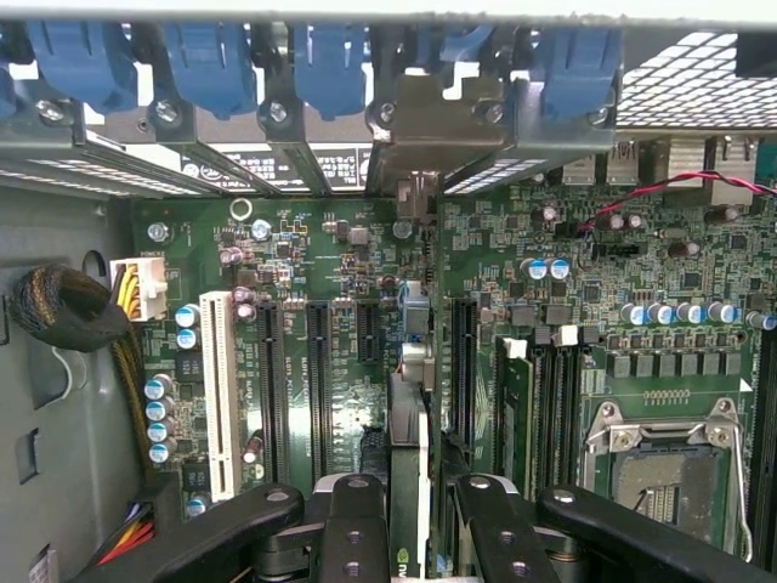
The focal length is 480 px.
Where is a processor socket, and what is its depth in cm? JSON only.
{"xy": [662, 468], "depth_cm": 21.9}
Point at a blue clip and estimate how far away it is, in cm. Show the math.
Pixel: (328, 61)
Opposite edges: (294, 71), (362, 71)
Size in pixels = 362 - 294 = 68 px
Physical size: about 1.1 cm
Depth = focal length * physical size / size in pixels = 480 * 1.1 / 68 = 7.8 cm
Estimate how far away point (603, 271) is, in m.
0.208
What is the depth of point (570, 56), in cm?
7.7
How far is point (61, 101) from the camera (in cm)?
8.5
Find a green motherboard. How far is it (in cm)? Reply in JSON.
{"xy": [328, 242], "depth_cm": 20.1}
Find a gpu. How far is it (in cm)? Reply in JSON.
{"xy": [408, 418], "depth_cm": 13.0}
